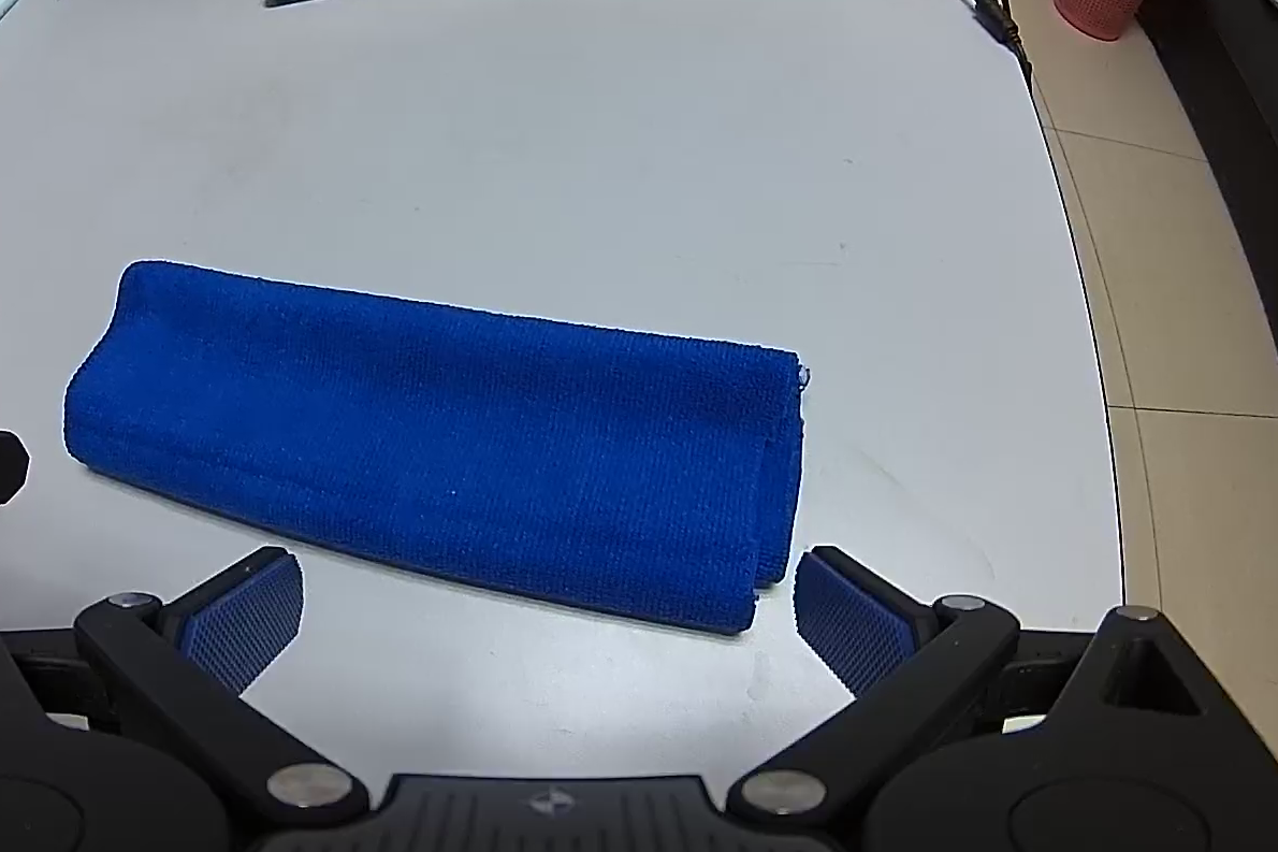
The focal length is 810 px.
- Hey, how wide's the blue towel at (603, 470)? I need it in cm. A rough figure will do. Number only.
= 8
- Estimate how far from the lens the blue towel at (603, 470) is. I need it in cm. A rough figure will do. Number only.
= 24
